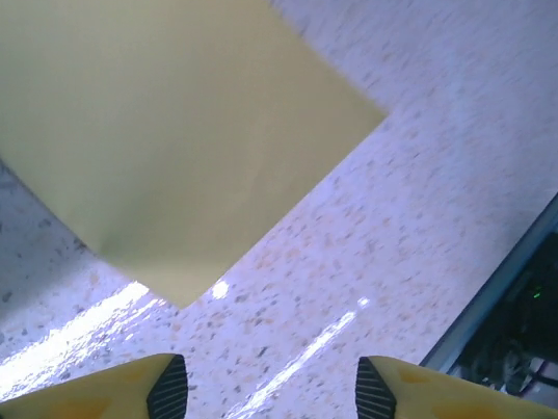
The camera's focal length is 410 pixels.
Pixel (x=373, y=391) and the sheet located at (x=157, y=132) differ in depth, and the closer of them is pixel (x=373, y=391).
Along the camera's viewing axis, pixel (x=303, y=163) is 0.173 meters out.
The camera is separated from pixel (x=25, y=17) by 0.102 meters.
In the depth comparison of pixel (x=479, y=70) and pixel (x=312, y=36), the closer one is pixel (x=312, y=36).
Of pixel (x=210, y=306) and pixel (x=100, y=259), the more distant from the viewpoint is pixel (x=210, y=306).
